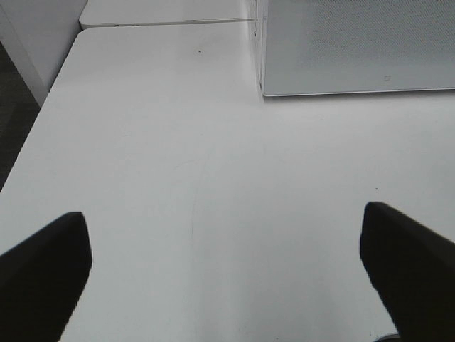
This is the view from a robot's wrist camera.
Prompt: Depth of the microwave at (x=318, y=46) from the viewer?
Response: Around 47.0 centimeters.

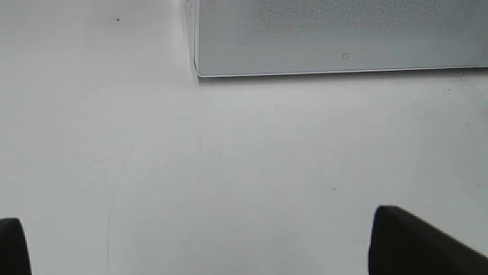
Prompt: Depth of the microwave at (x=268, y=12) from the viewer?
Response: Around 48.0 centimeters.

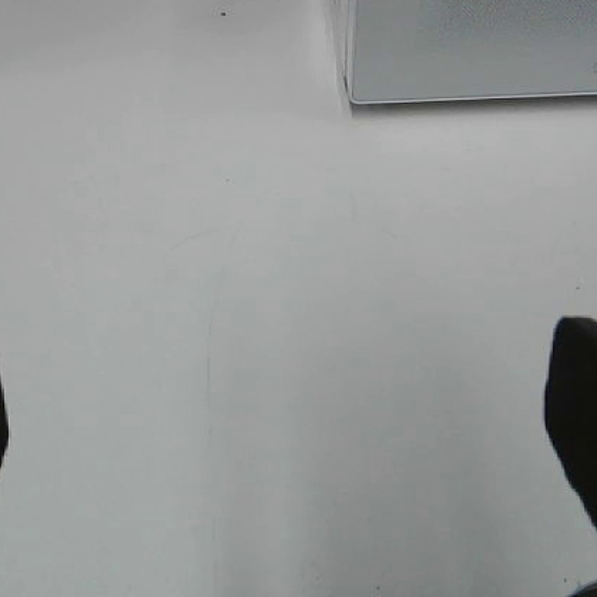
Prompt: Depth of the microwave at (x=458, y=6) from the viewer?
Response: Around 47.0 centimeters.

